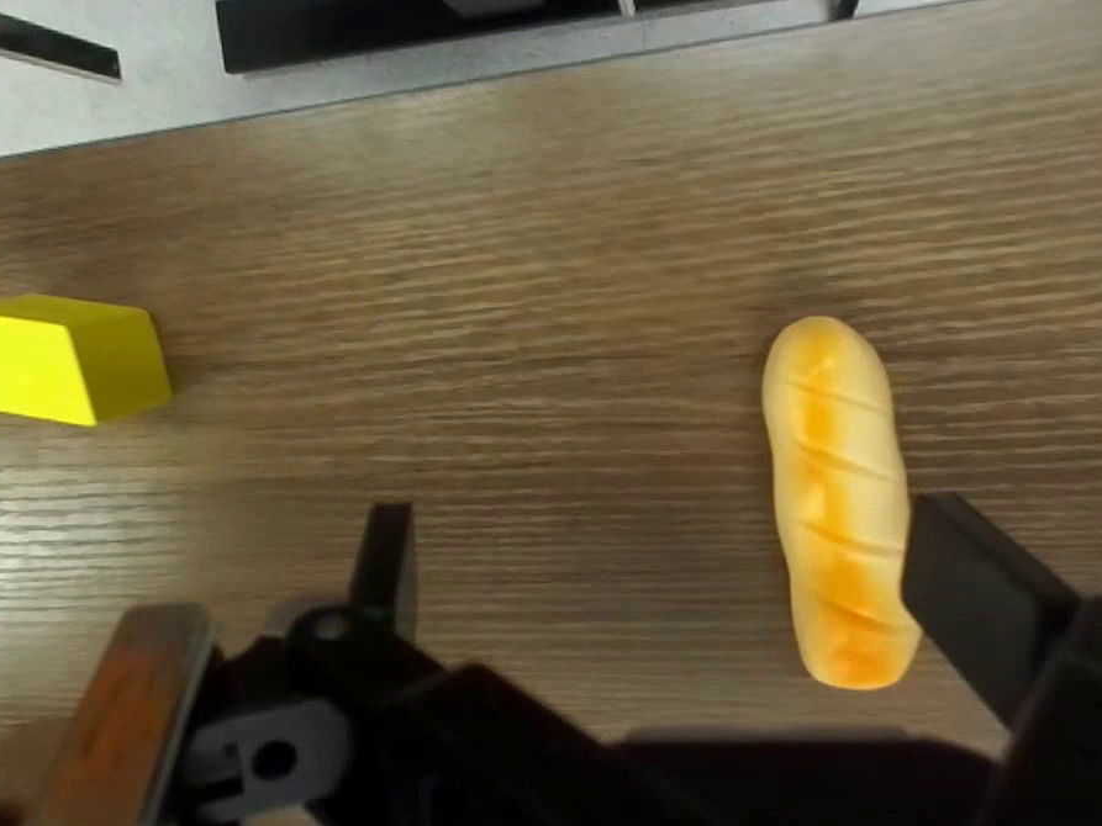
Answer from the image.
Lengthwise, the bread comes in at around 3.8in.
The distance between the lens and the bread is 8.7in.
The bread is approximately 1.2in in width.
